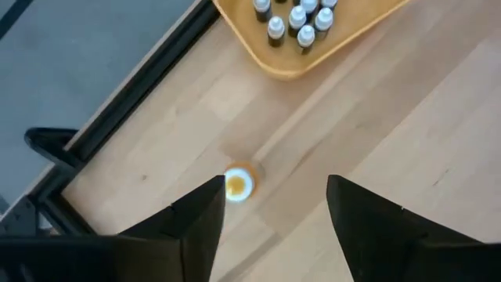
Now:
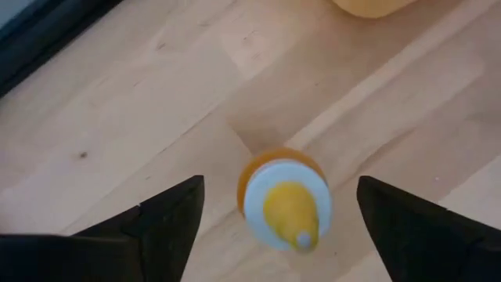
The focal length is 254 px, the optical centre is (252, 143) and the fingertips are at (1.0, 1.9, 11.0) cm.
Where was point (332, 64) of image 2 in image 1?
[272, 109]
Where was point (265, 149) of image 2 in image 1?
[242, 161]
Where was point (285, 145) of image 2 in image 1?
[252, 158]
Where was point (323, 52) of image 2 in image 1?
[267, 102]
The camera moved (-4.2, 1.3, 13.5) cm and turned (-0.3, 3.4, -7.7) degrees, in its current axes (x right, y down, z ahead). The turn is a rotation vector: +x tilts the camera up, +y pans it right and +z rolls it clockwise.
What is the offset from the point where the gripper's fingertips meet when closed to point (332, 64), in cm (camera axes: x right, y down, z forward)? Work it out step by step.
Match in image 1: (272, 109)
Lens distortion: small
Without the rotation = (272, 109) rotated by (0.3, -3.4, 7.7) degrees = (261, 110)
Parallax in x = 261 − 332 = -71 px
Pixels from centre = 261 − 252 = 9 px
Depth = (focal length × move right − pixels from centre × move ahead) / parallax = (254 × (-4.2) − 9 × 13.5) / (-71) = (-1066.8 − 121.5) / (-71) = -1188.3 / (-71) = 16.7 cm
Right of the camera = (x − centre x) × depth / focal length = (332 − 252) × 16.7 / 254 = 5.3 cm
Down from the camera = (y − centre y) × depth / focal length = (64 − 143) × 16.7 / 254 = -5.2 cm
From the fingertips = (right, down, depth) − fingertips = (5.3, -5.2, 16.7) − (1.0, 1.9, 11.0) = (4.3, -7.1, 5.7) cm
Would closing now pinch that exact spot? no
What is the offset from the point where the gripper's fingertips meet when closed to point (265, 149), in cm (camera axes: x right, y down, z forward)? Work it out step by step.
Match in image 1: (242, 161)
Lens distortion: small
Without the rotation = (242, 161) rotated by (0.3, -3.4, 7.7) degrees = (225, 157)
Parallax in x = 225 − 265 = -40 px
Pixels from centre = 225 − 252 = -27 px
Depth = (focal length × move right − pixels from centre × move ahead) / parallax = (254 × (-4.2) − (-27) × 13.5) / (-40) = (-1066.8 − (-364.5)) / (-40) = -702.3 / (-40) = 17.6 cm
Right of the camera = (x − centre x) × depth / focal length = (265 − 252) × 17.6 / 254 = 0.9 cm
Down from the camera = (y − centre y) × depth / focal length = (149 − 143) × 17.6 / 254 = 0.4 cm
From the fingertips = (right, down, depth) − fingertips = (0.9, 0.4, 17.6) − (1.0, 1.9, 11.0) = (-0.1, -1.5, 6.6) cm
Would closing now pinch that exact spot? no
